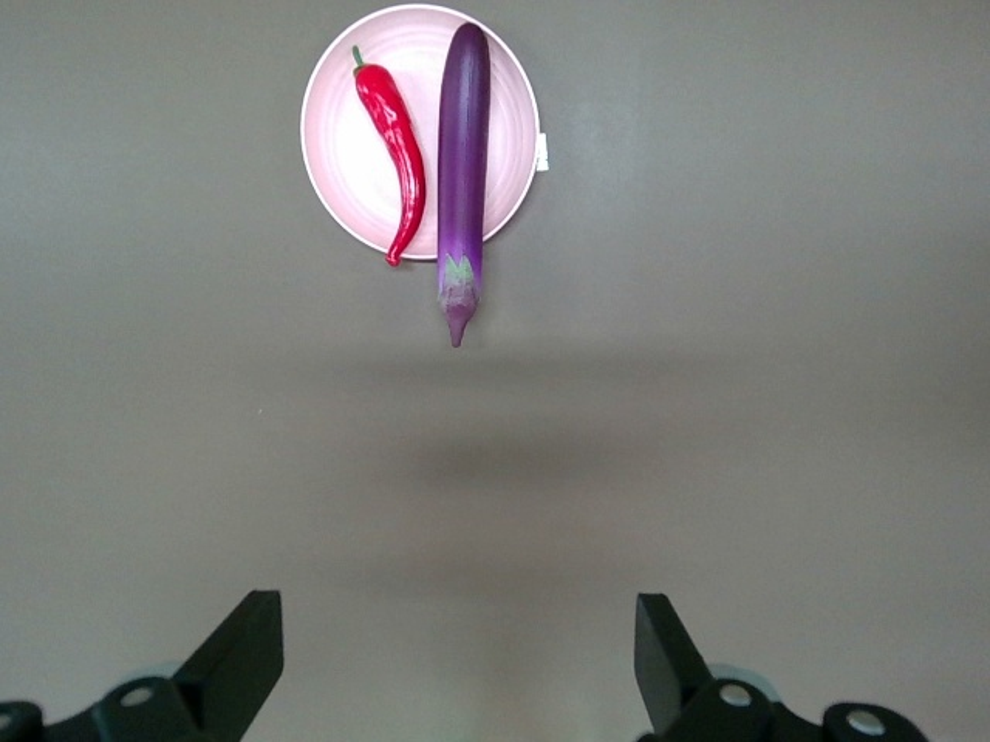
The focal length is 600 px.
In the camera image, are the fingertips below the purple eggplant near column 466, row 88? yes
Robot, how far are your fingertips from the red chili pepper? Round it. 44 cm
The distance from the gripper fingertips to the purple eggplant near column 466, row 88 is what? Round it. 41 cm
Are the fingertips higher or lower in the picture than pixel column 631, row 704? higher
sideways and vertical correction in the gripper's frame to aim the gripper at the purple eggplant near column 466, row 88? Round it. left: 2 cm, then up: 26 cm
